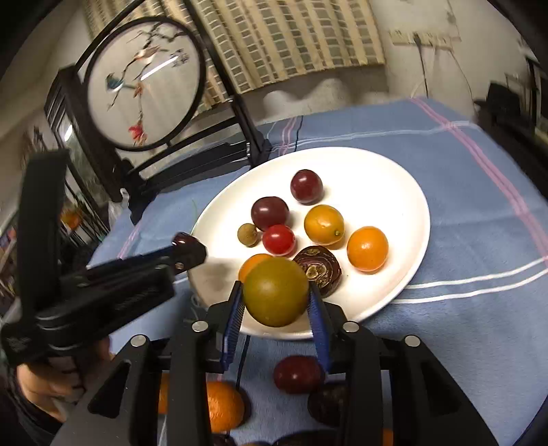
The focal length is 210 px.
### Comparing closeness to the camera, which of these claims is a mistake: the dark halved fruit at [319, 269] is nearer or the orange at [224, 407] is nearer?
The dark halved fruit is nearer.

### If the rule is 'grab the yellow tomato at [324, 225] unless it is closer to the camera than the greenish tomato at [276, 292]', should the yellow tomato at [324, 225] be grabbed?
Yes.

